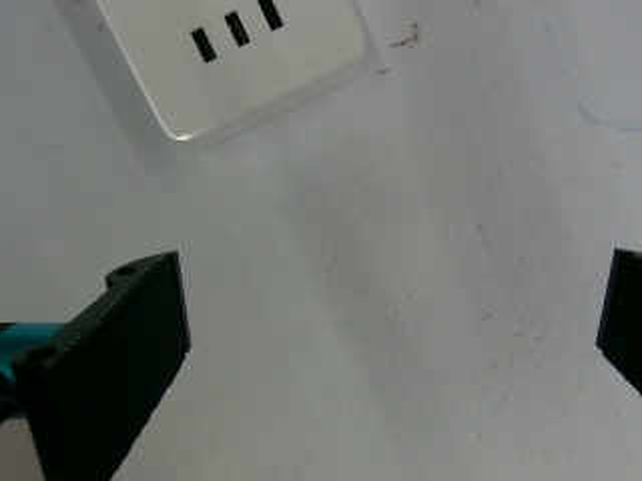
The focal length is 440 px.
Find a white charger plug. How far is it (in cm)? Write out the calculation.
Location: (231, 59)
Edges: (135, 72), (354, 72)
Size in the image = 354 - 135 = 219 px
Actual size ~ 8.3 cm
Depth = focal length * actual size / size in the image = 440 * 8.3 / 219 = 16.7 cm
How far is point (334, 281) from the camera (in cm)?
20.8
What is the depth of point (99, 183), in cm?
19.7
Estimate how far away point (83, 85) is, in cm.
19.0
